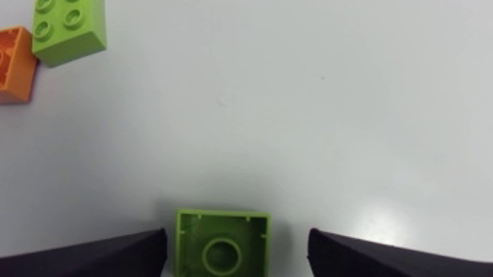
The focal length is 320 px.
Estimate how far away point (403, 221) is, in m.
0.13
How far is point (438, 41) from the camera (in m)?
0.14
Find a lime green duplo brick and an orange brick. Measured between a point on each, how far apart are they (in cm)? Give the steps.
Lime green duplo brick: pixel (221, 235), depth ≈ 10.5 cm
Orange brick: pixel (3, 59), depth ≈ 11.1 cm
Offset in the image plane ≈ 12.3 cm
Depth offset = 11.1 - 10.5 = 0.6 cm
Total distance = √(offset in the image plane² + depth offset²) = √(12.3² + 0.6²) = 12.3 cm
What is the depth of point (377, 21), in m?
0.14
